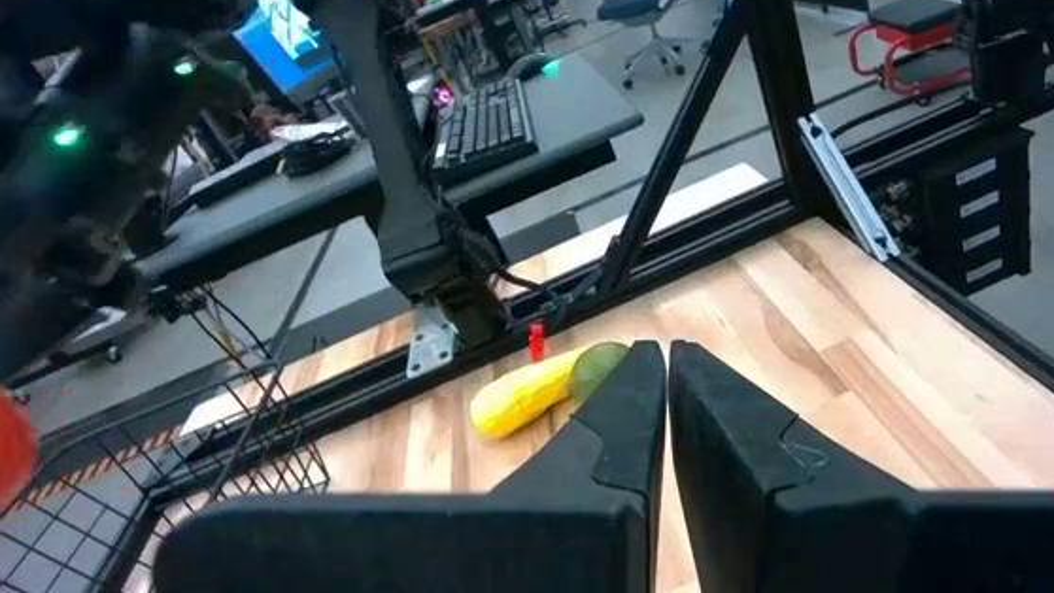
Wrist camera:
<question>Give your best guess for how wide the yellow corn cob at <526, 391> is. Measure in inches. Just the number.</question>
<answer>1.6</answer>
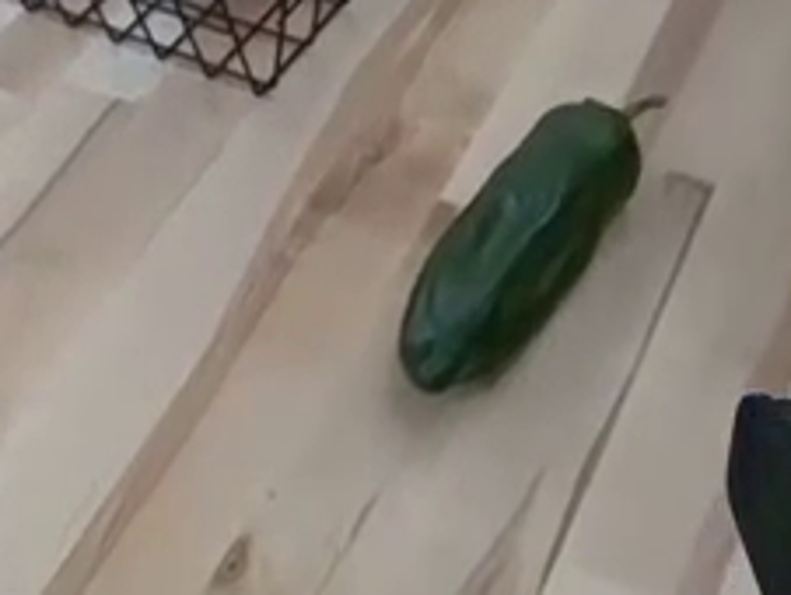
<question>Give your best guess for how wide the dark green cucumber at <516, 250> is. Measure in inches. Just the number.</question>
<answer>1.7</answer>
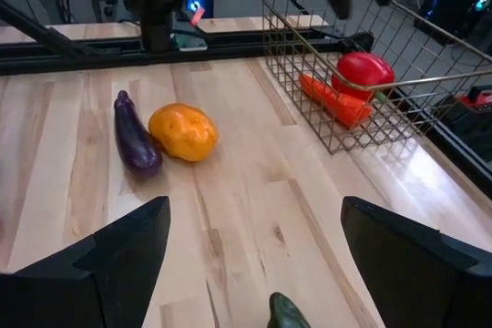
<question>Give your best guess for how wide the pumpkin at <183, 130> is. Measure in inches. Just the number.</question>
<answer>3.3</answer>
